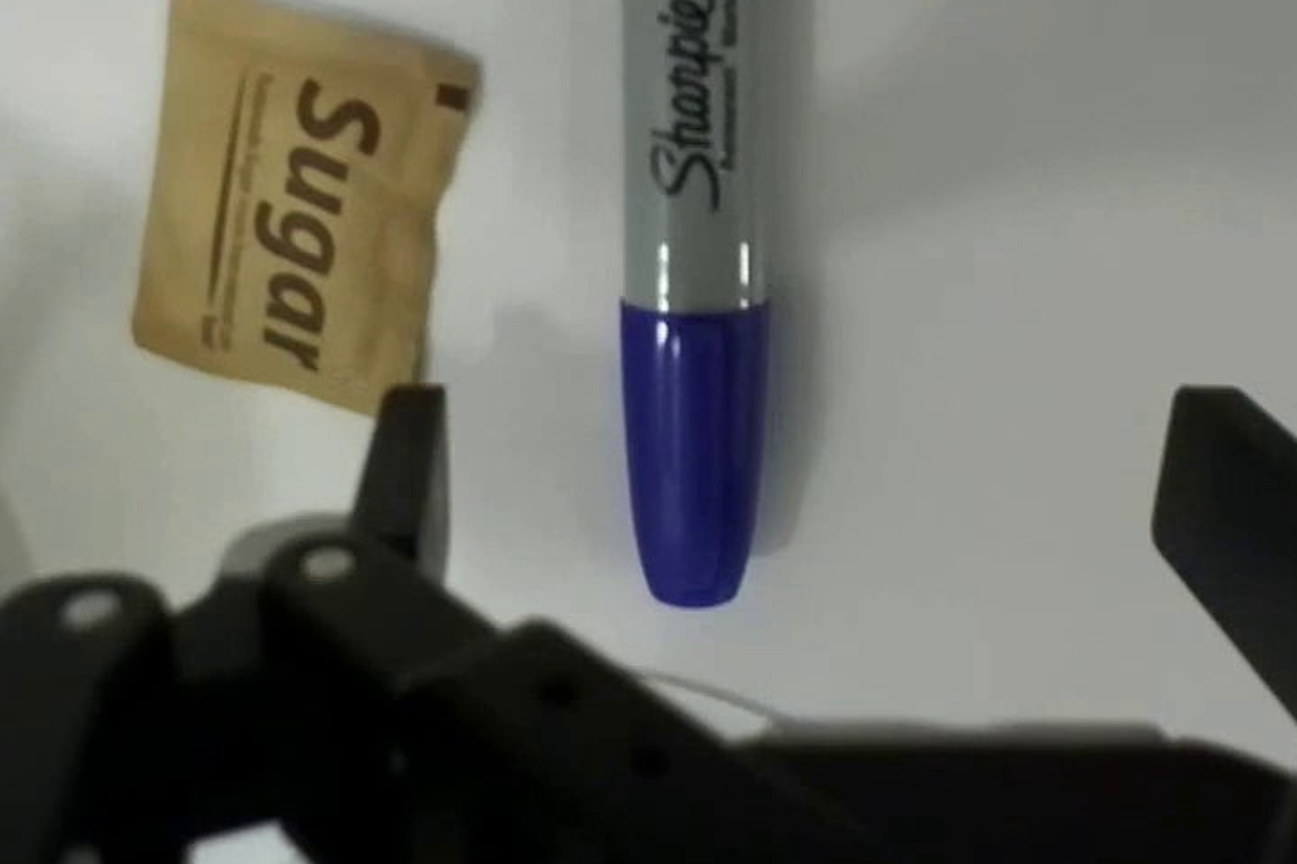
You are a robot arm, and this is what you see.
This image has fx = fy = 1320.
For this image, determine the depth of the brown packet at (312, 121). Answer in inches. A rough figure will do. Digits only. 8
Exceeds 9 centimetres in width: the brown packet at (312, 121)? no
